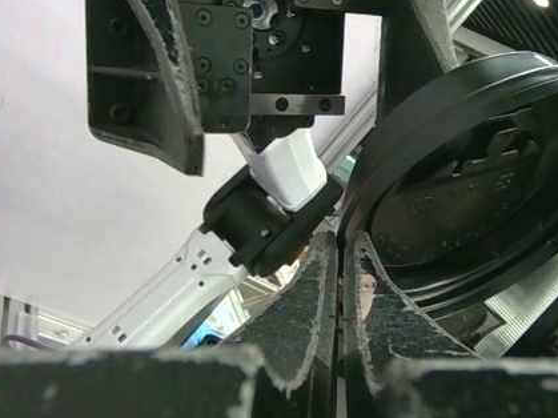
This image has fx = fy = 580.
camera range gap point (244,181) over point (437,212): 42.8 centimetres
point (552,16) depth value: 395.0 centimetres
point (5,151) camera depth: 76.0 centimetres
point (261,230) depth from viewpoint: 57.7 centimetres
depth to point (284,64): 25.3 centimetres
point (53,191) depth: 80.8 centimetres
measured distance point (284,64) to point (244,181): 34.7 centimetres
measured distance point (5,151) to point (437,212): 71.0 centimetres
